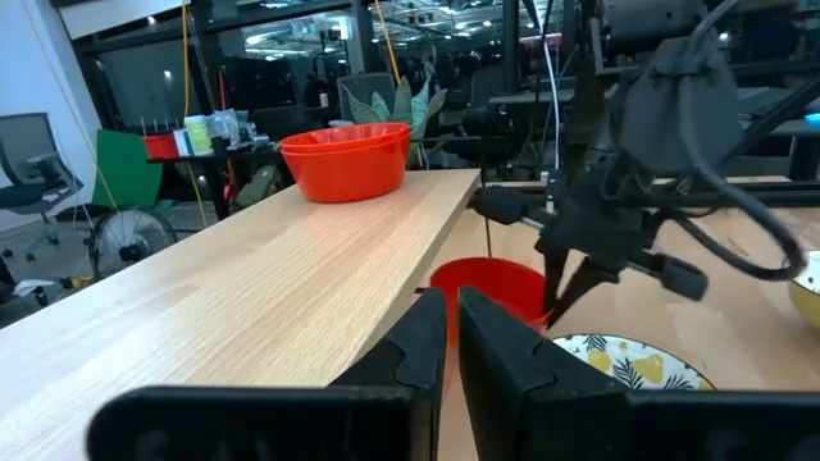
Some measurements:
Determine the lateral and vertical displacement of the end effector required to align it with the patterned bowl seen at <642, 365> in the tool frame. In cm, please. 14.7 right, then 12.6 down
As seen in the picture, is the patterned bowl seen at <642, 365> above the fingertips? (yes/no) no
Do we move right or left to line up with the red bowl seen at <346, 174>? left
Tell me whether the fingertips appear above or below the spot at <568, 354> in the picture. above
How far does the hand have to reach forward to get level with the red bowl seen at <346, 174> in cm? 25.4
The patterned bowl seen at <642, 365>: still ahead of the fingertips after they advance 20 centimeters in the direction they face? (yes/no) no
